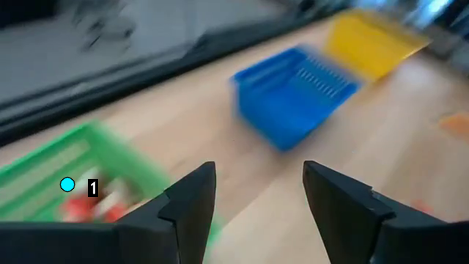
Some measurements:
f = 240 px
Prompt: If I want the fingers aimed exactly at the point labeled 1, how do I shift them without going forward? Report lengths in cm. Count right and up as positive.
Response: [-16.6, -6.2]

